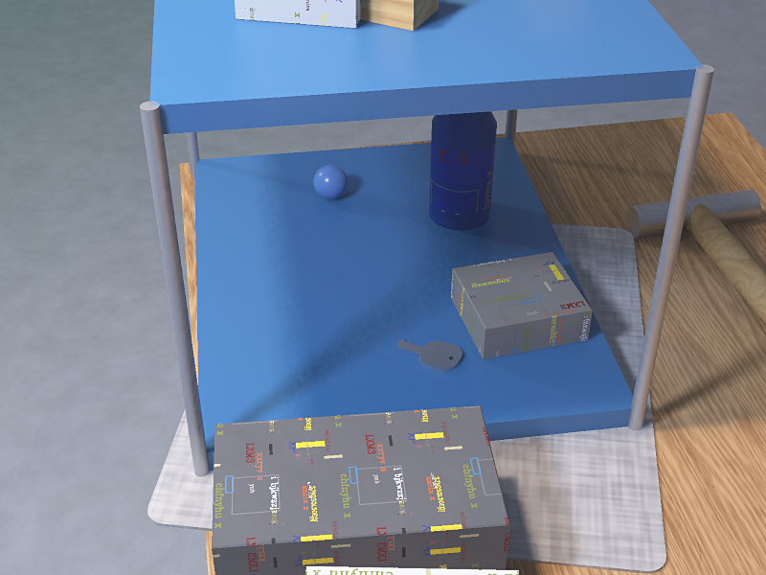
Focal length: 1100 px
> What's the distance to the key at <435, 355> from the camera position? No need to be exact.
~77cm
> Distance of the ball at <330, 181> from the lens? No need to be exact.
~91cm
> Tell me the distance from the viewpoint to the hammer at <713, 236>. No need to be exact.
~88cm
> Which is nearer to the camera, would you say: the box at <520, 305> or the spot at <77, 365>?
The box at <520, 305>
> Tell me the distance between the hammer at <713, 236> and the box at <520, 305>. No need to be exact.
~21cm
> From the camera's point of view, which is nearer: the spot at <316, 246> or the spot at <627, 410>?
The spot at <627, 410>
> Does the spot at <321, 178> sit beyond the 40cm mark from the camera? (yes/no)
Yes
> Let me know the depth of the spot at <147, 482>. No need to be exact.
~182cm
